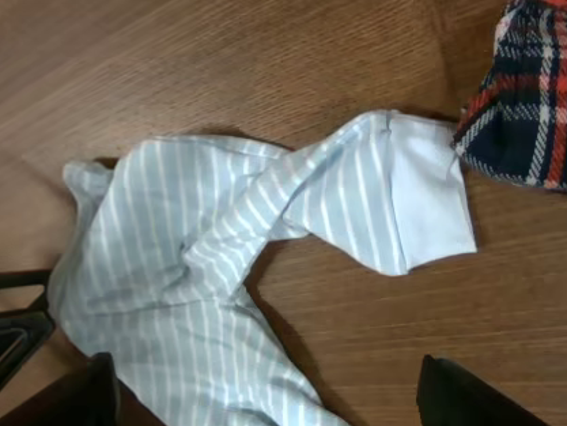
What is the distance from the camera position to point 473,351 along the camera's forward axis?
8.55 inches

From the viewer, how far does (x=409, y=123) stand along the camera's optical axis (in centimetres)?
20.1

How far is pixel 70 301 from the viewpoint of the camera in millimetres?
294

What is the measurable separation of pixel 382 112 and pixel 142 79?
0.147 metres

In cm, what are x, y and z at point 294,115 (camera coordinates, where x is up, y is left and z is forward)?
(5.1, -0.6, 23.2)

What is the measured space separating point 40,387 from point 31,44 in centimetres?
26.2

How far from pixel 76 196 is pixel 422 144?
22.1cm

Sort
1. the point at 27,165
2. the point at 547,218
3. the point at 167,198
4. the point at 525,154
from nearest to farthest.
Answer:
the point at 525,154, the point at 547,218, the point at 167,198, the point at 27,165

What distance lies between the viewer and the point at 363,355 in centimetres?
24.0

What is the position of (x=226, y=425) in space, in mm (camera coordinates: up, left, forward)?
(-133, 36, 274)

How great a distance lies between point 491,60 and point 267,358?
19.1 centimetres

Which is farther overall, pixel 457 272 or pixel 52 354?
pixel 52 354

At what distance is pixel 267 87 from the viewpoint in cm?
23.5

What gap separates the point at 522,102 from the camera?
0.163 metres

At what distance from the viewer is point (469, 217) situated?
204mm

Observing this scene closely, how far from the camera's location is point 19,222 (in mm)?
328

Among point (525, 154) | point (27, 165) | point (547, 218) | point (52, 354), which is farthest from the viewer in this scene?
point (52, 354)

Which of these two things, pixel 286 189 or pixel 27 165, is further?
pixel 27 165

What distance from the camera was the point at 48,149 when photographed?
0.304 m

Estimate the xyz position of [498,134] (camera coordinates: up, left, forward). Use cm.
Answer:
(3.1, -8.4, 17.2)

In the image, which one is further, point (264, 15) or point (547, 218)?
point (264, 15)

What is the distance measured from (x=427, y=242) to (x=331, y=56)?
10.3cm
